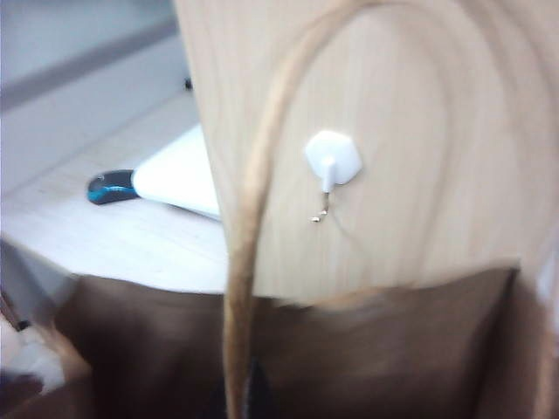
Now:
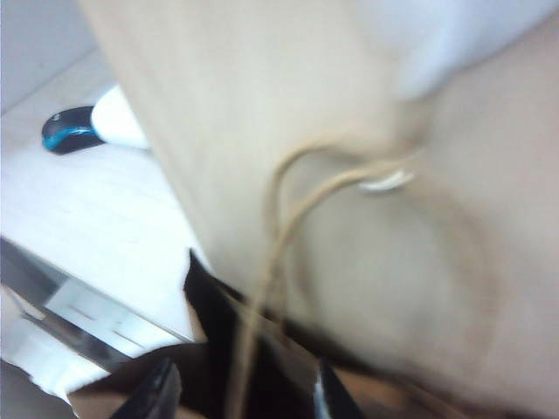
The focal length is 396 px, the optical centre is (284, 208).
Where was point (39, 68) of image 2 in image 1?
[82, 137]
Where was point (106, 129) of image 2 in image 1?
[144, 189]
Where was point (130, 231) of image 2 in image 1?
[156, 264]
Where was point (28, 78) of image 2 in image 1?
[72, 144]
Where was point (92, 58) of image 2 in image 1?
[125, 133]
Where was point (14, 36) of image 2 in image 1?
[68, 112]
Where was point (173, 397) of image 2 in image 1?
on the gripper
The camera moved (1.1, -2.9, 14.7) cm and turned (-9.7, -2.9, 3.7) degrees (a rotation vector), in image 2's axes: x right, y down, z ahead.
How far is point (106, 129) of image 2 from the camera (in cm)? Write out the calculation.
Match in image 1: (144, 189)
Lens distortion: small
With the camera's turn undone = (144, 189) rotated by (9.7, 2.9, -3.7) degrees = (160, 130)
Disparity in x = 160 - 106 = 54 px
Pixels from centre = 160 - 284 = -124 px
Depth = (focal length * move right - pixels from centre * move ahead) / disparity = (396 * 1.1 - (-124) * 14.7) / 54 = (435.6 - (-1822.8)) / 54 = 2258.4 / 54 = 41.8 cm
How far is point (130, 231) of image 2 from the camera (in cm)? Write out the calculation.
Match in image 1: (156, 264)
Lens distortion: small
With the camera's turn undone = (156, 264) rotated by (9.7, 2.9, -3.7) degrees = (181, 204)
Disparity in x = 181 - 130 = 51 px
Pixels from centre = 181 - 284 = -103 px
Depth = (focal length * move right - pixels from centre * move ahead) / disparity = (396 * 1.1 - (-103) * 14.7) / 51 = (435.6 - (-1514.1)) / 51 = 1949.7 / 51 = 38.2 cm
